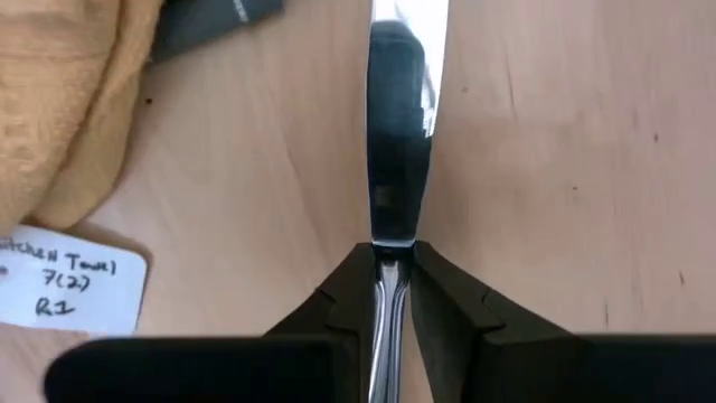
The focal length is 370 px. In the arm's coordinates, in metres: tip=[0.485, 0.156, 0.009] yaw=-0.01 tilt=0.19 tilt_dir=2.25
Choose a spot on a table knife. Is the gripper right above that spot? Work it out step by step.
Table knife: pixel (399, 123)
Going straight down, the gripper lands at: (393, 263)
Gap right in the image ≈ 0.001 m
Gap up in the image ≈ 0.041 m
Image right, in the arm's axes = (cos(yaw), sin(yaw)) = (cos(-0.01), sin(-0.01)) = (1.000, -0.010)
Image up, in the arm's axes = (-sin(yaw), cos(yaw)) = (0.010, 1.000)
Move = gap right · image right + gap up · image up = 0.001 · (1.000, -0.010) + 0.041 · (0.010, 1.000) = (0.001, 0.041) m
Target = tip + move = (0.485, 0.156) + (0.001, 0.041) = (0.486, 0.197) m
Distance to move = √(0.001² + 0.041²) = 0.041 m
Lined up (within 0.02 m)? 0.041 ≥ 0.02, so no
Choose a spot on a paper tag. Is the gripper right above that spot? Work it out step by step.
Paper tag: pixel (67, 293)
Going straight down, the gripper lands at: (393, 263)
Gap right in the image ≈ -0.109 m
Gap up in the image ≈ -0.015 m
Image right, in the arm's axes = (cos(yaw), sin(yaw)) = (cos(-0.01), sin(-0.01)) = (1.000, -0.010)
Image up, in the arm's axes = (-sin(yaw), cos(yaw)) = (0.010, 1.000)
Move = gap right · image right + gap up · image up = -0.109 · (1.000, -0.010) + (-0.015) · (0.010, 1.000) = (-0.109, -0.014) m
Target = tip + move = (0.485, 0.156) + (-0.109, -0.014) = (0.376, 0.142) m
Distance to move = √((-0.109)² + (-0.014)²) = 0.110 m
Lined up (within 0.02 m)? 0.110 ≥ 0.02, so no
